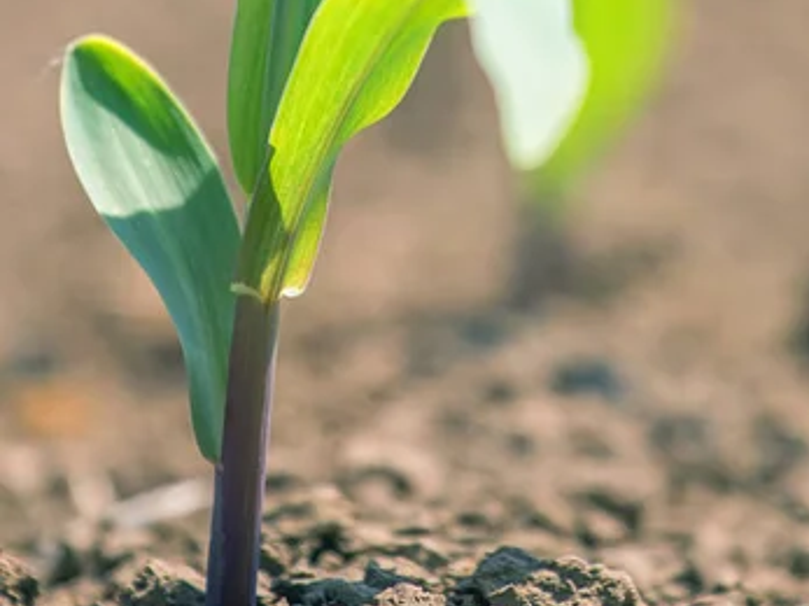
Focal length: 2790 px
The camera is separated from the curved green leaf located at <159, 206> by 32 centimeters.
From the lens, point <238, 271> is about 32 centimeters away.
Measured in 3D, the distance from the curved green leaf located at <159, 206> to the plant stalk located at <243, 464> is 3 centimeters.
